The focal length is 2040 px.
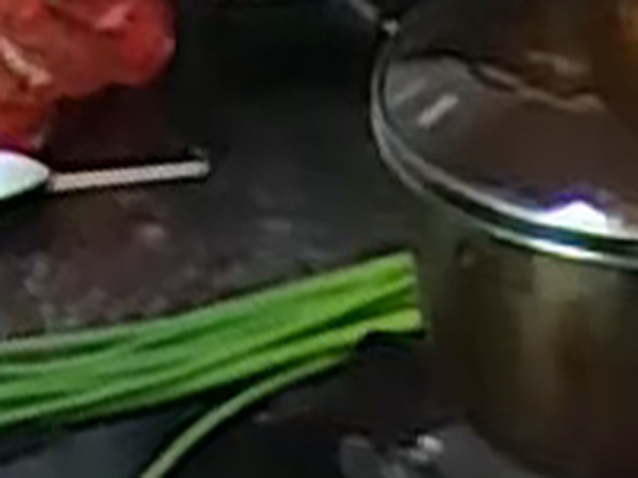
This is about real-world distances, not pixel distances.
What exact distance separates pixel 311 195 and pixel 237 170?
75 mm

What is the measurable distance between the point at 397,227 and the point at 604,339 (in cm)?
31.3

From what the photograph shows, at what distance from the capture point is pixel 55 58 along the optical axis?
101.6 cm

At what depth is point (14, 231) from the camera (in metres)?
0.988

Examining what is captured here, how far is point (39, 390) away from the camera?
87.4 cm

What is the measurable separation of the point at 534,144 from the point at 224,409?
185mm

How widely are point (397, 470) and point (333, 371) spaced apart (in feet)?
0.255

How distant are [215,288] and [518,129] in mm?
245

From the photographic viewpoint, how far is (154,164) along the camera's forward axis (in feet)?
3.332

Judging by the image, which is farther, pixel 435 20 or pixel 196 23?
pixel 196 23

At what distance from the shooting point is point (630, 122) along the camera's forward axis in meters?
0.694

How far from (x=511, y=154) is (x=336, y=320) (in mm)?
147

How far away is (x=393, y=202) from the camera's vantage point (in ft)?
3.046

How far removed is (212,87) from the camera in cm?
107.2

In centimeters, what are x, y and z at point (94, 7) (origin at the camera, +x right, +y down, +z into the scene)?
(-11.6, -12.0, 104.8)

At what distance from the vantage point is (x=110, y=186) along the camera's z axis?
101.4 cm

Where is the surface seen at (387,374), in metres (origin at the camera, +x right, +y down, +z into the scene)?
(0.027, 0.054, 0.827)

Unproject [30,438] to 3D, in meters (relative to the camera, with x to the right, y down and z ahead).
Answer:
(-0.121, 0.084, 0.852)

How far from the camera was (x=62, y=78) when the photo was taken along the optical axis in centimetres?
100.6
